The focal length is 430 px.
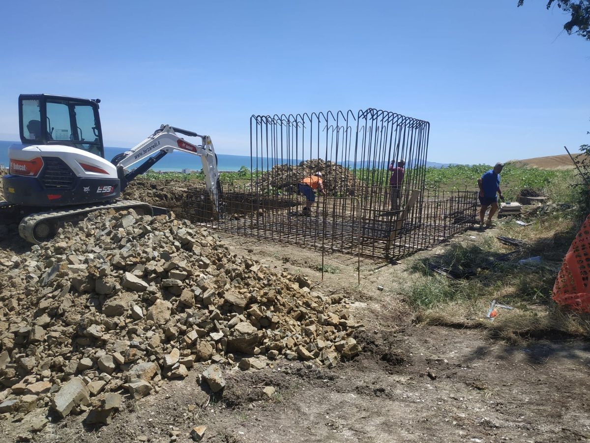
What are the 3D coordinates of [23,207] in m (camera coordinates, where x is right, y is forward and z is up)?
(-5.38, 8.45, 0.28)

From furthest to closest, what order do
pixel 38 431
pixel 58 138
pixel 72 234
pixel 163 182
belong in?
pixel 163 182 > pixel 58 138 > pixel 72 234 > pixel 38 431

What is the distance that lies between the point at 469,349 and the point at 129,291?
3.56m

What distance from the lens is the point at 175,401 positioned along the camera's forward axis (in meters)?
3.37

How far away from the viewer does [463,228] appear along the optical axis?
10.4m

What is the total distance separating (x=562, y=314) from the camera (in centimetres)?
478

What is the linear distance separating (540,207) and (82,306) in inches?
429

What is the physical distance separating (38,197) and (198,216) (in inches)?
160

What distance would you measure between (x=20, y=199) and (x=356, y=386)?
23.0ft

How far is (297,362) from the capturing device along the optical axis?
409 cm

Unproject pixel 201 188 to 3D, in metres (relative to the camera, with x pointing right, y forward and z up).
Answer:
(-2.96, 13.52, 1.04)

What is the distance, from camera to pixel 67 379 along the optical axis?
357cm

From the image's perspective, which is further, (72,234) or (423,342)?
(72,234)

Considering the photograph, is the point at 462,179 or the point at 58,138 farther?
the point at 462,179

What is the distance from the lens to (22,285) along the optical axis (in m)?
4.72

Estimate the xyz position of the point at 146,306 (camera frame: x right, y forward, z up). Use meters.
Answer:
(-1.49, 4.28, -0.86)

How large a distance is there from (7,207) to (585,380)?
9.60 m

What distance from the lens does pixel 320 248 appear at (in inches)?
330

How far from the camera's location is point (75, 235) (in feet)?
20.0

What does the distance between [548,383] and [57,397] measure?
3995 mm

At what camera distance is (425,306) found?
218 inches

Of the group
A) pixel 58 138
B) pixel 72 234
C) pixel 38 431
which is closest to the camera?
pixel 38 431
